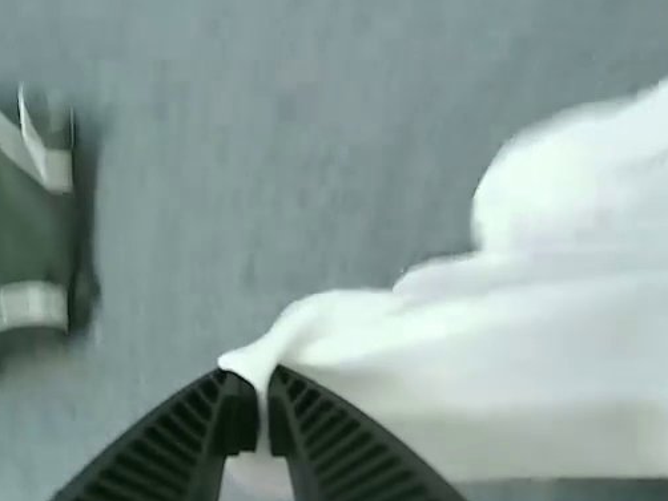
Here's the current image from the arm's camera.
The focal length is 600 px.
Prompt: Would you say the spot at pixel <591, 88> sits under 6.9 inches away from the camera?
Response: No.

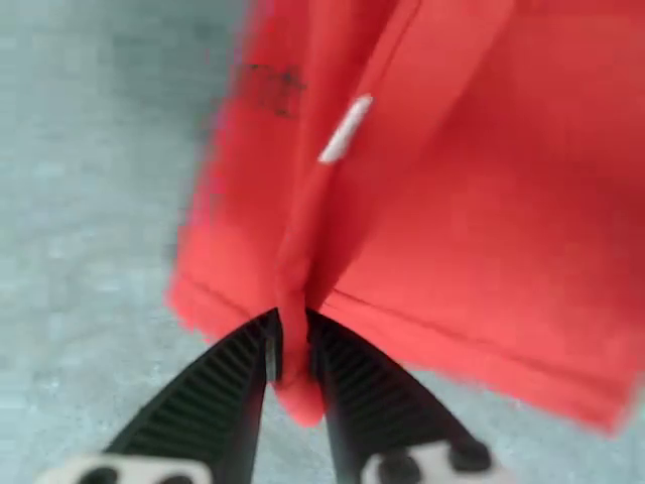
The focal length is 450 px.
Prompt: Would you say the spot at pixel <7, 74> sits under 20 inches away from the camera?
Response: Yes.

